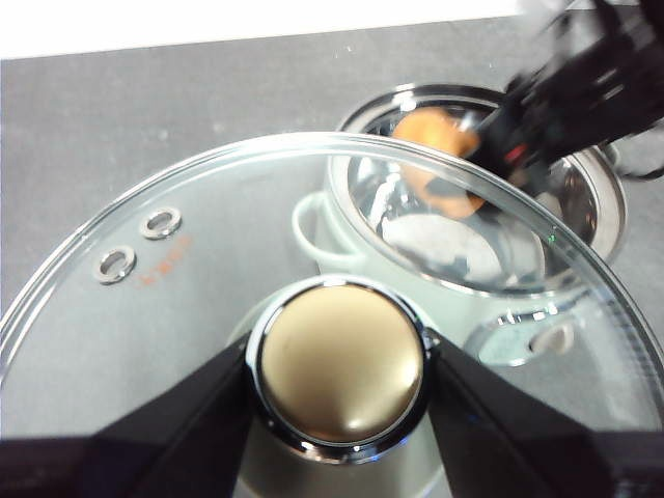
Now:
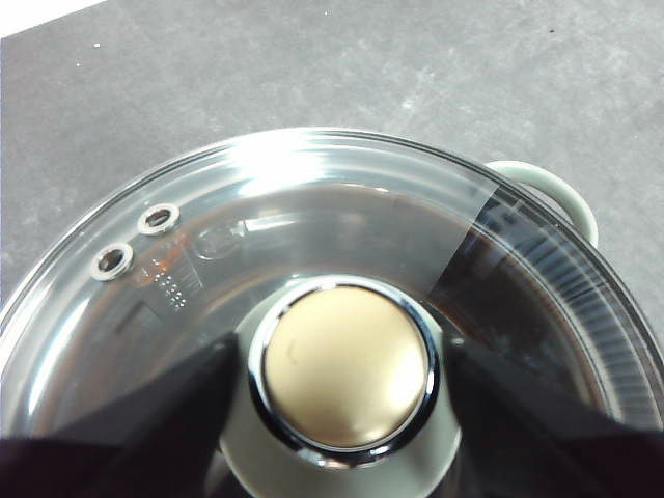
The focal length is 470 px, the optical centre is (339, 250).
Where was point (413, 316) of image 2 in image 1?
moved
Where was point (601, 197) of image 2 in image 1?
[644, 205]
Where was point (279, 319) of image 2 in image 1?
moved
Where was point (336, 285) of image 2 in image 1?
moved
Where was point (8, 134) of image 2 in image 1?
[292, 79]
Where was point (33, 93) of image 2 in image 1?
[308, 63]
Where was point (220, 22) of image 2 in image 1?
[422, 54]
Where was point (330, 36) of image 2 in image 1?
[489, 78]
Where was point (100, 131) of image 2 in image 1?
[343, 90]
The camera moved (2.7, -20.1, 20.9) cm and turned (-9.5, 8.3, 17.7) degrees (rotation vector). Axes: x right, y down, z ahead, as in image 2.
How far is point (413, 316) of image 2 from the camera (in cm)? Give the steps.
Match in image 1: it moved, so can't triangulate
Estimated depth: about 11.8 cm
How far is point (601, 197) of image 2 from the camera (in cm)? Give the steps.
Match in image 1: (644, 205)
Lens distortion: small
With the camera's turn undone = (644, 205) rotated by (9.5, -8.3, -17.7) degrees = (529, 53)
Disparity in y = 53 - 197 = -144 px
Pixels from centre = 53 - 250 = -197 px
Depth = (focal length * move down - pixels from centre * move ahead) / disparity = (470 * (-20.1) - (-197) * 20.9) / (-144) = (-9447 - (-4117.3)) / (-144) = -5329.7 / (-144) = 37.0 cm
